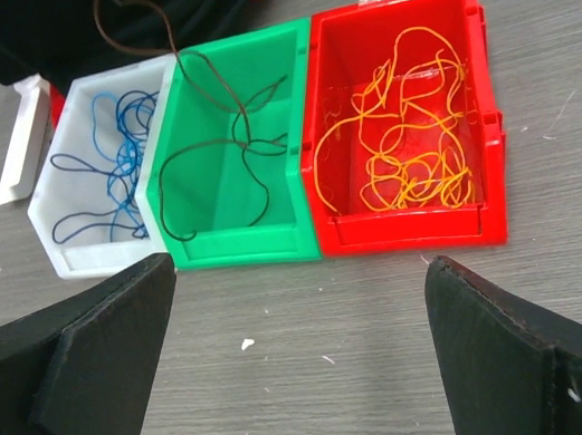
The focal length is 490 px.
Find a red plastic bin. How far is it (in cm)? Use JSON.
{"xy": [355, 29], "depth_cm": 36.7}
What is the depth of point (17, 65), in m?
0.480
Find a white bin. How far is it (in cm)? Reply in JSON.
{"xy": [69, 193], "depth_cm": 42.3}
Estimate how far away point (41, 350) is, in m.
0.077
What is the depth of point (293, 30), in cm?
37.4
